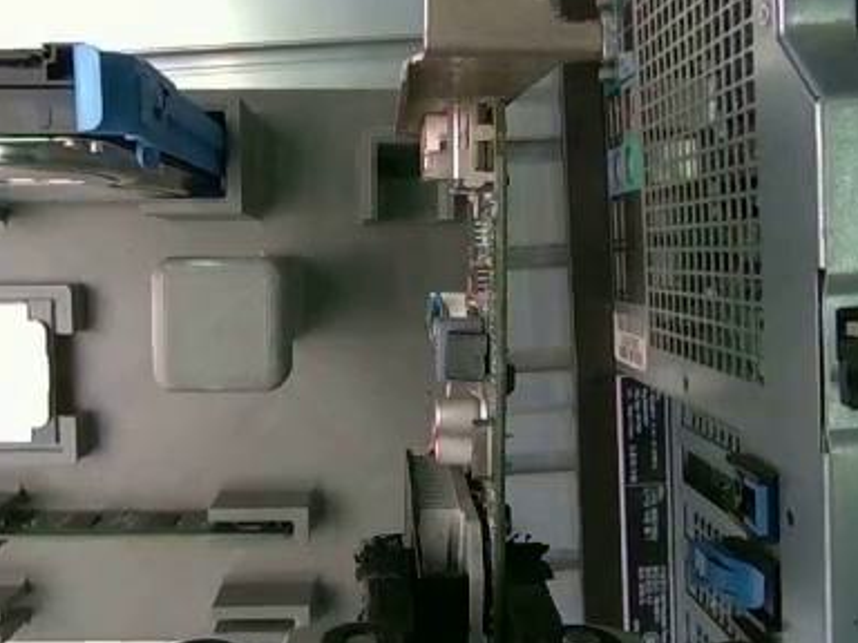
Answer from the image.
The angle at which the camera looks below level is 86 degrees.
